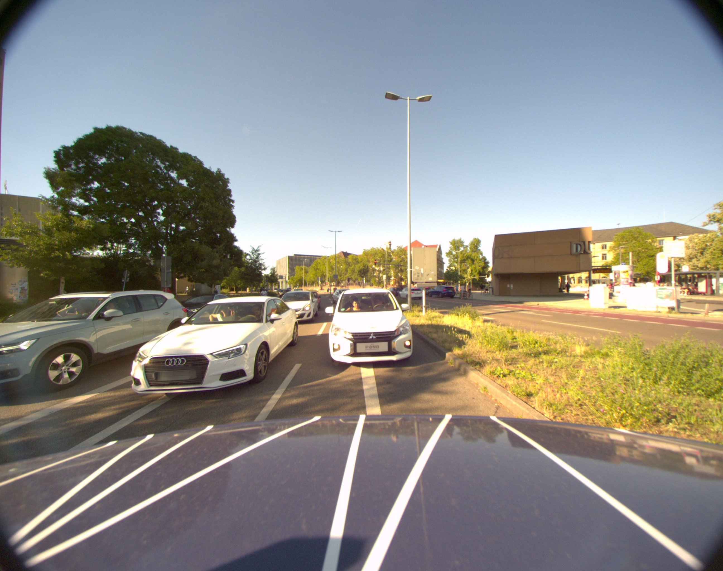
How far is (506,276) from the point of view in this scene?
110ft

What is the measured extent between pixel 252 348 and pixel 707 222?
317ft

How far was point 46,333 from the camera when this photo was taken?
435 centimetres

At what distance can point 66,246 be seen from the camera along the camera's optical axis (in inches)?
367

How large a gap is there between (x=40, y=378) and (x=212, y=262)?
18515 millimetres

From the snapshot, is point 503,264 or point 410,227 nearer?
point 410,227

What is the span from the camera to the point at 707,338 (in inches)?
294

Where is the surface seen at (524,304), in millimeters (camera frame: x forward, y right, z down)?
(20565, 13066, 1337)

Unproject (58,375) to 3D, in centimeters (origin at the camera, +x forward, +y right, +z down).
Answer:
(415, -497, 142)

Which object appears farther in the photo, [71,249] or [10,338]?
[71,249]

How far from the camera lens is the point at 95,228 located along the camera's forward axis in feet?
32.9

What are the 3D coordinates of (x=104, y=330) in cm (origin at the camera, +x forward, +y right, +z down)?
(497, -506, 82)

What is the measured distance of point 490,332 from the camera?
8557mm

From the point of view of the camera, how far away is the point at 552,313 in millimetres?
13872

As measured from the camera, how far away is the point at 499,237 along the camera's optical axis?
30498 millimetres

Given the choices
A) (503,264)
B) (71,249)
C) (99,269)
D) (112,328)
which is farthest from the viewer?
(503,264)

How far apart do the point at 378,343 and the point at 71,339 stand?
5317 millimetres

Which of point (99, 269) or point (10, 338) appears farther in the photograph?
point (99, 269)

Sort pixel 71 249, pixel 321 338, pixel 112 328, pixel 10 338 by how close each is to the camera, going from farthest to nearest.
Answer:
pixel 71 249 > pixel 321 338 > pixel 112 328 > pixel 10 338

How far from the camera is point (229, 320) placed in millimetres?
5480

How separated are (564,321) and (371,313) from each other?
32.4 ft

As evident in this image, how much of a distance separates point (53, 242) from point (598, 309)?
82.5 feet

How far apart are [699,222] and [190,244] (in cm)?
9991
